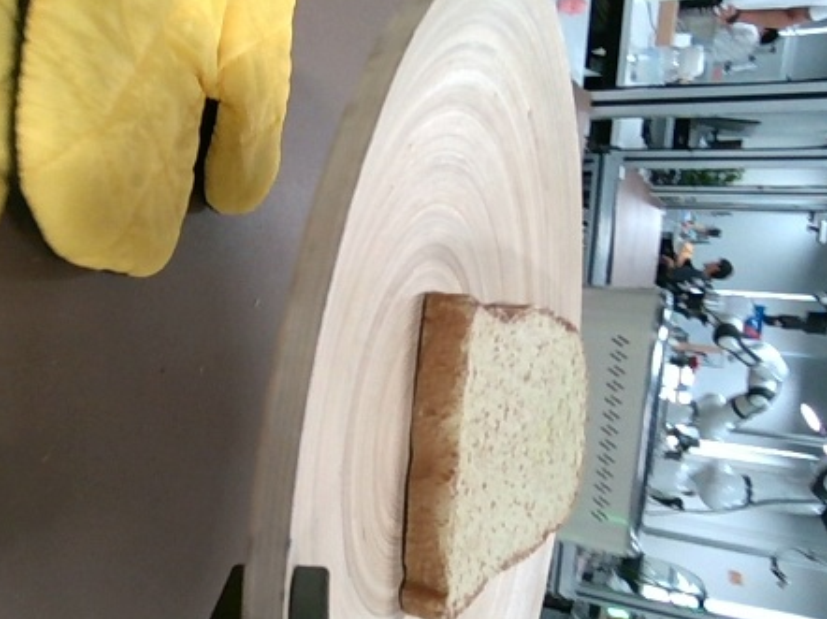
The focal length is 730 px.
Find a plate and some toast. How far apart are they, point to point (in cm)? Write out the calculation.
Plate: at (463, 165), depth ≈ 23.2 cm
Toast: at (502, 449), depth ≈ 26.9 cm
Offset in the image plane ≈ 9.8 cm
Depth offset = 26.9 - 23.2 = 3.7 cm
Total distance = sqrt(offset in the image plane^2 + depth offset^2) = sqrt(9.8^2 + 3.7^2) = 10.5 cm
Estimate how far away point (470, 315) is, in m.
0.23
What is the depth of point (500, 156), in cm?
25.4
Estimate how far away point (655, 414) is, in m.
0.62
